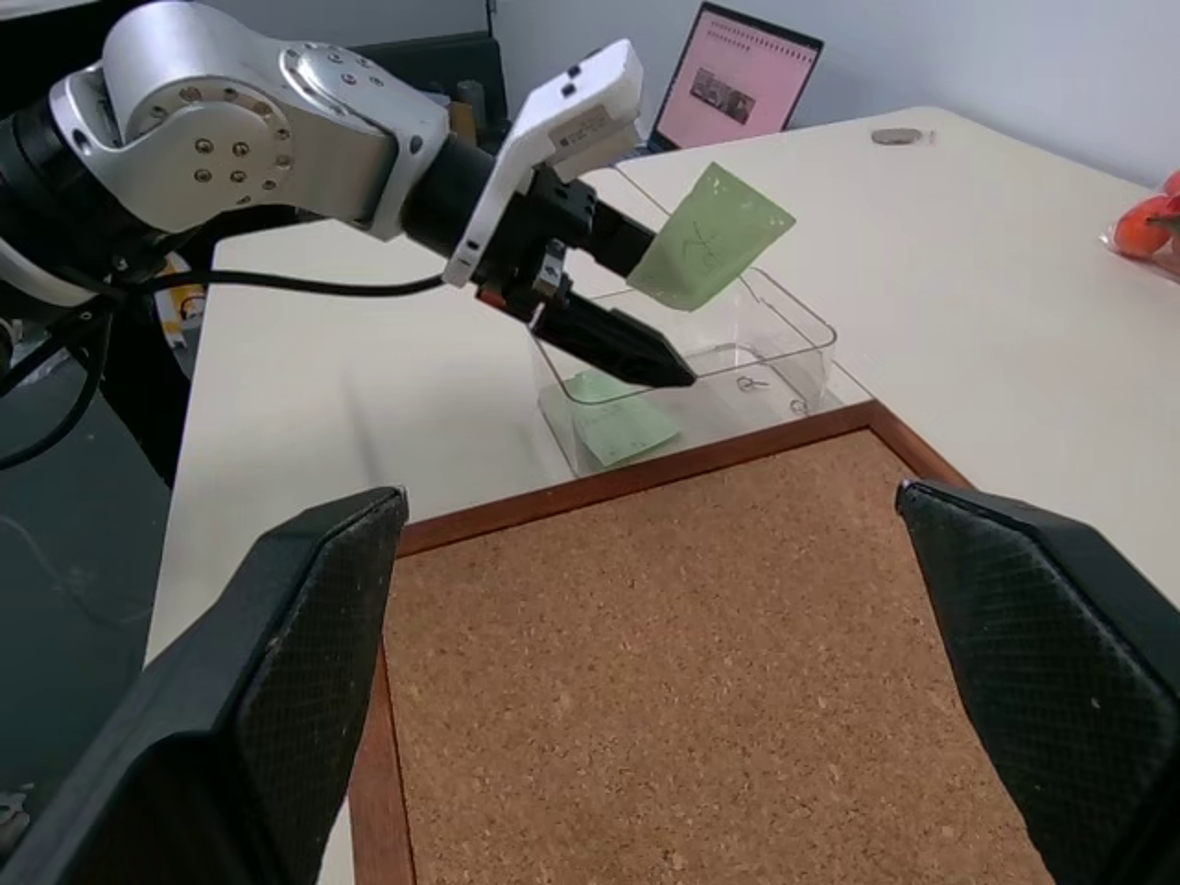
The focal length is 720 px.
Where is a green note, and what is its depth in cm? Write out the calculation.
Pixel: (723, 225)
Edge pixels: (668, 219), (740, 271)
Apparent size = sqrt((740 - 668)^2 + (271 - 219)^2) = 89 px
True size ≈ 4.4 cm
Distance from the camera = focal length * true size / apparent size = 720 * 4.4 / 89 = 35.6 cm
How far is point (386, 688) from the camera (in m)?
0.275
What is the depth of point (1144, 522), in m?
0.321
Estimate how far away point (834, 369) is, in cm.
42.7
